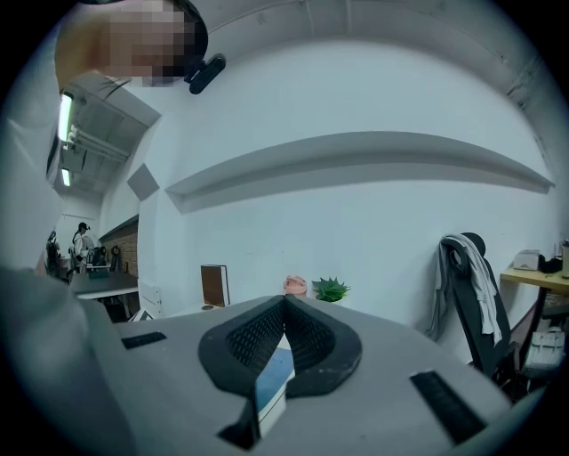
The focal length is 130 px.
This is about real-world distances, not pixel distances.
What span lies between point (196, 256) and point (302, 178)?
77.1 cm

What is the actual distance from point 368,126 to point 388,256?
53.8 cm

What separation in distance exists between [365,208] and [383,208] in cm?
8.2

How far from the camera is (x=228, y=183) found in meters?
0.72

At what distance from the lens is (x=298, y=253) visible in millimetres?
586

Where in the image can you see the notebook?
(272,378)

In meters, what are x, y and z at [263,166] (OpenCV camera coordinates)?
(-0.108, -0.307, 0.639)

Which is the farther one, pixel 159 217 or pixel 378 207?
pixel 159 217

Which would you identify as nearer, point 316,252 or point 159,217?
point 316,252

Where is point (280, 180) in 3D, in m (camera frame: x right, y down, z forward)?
(-0.022, -0.235, 0.640)

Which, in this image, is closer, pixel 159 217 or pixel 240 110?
pixel 240 110

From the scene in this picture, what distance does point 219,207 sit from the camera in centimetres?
72.8

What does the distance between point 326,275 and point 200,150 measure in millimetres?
912

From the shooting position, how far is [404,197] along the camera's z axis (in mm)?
477

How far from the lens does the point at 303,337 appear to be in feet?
0.24

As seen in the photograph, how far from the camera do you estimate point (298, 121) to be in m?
0.48

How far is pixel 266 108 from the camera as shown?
1.745ft

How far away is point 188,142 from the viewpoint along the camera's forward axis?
675 mm
